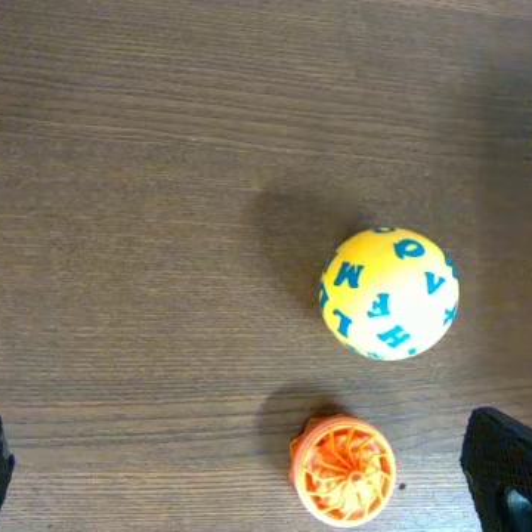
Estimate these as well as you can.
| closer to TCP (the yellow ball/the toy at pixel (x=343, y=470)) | The yellow ball. |
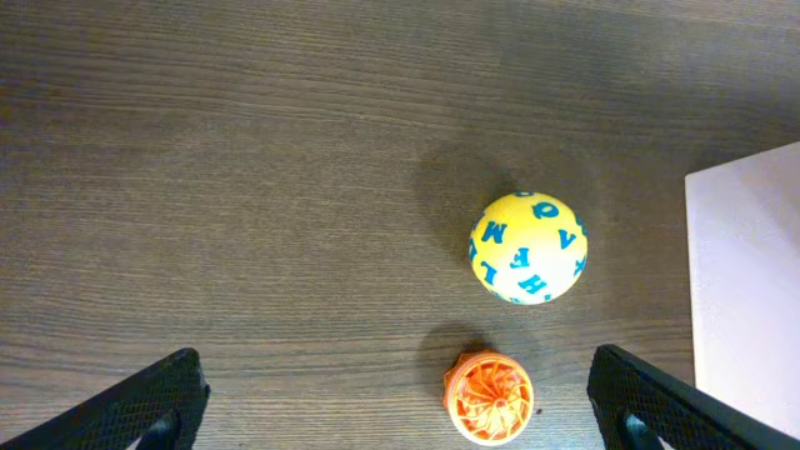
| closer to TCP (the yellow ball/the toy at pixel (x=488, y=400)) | The yellow ball. |
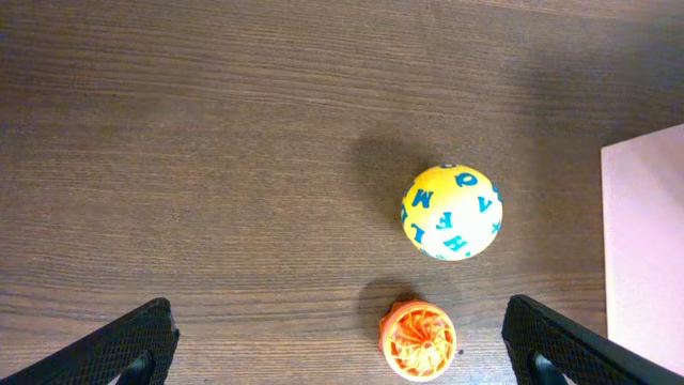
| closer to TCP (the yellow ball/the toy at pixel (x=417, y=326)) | The yellow ball. |
